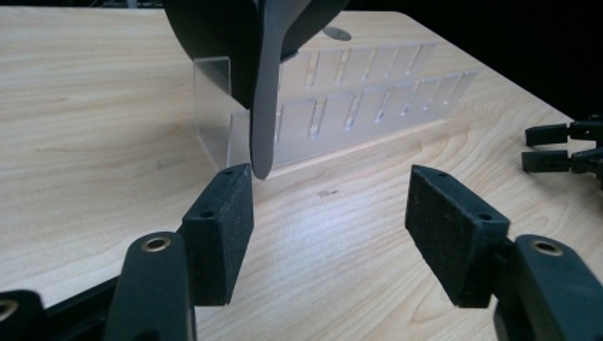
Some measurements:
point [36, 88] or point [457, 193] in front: point [457, 193]
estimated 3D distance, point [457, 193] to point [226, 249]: 60 mm
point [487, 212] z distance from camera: 70 mm
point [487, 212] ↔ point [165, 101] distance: 284 mm
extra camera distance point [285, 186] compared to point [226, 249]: 175 mm
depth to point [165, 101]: 285 mm
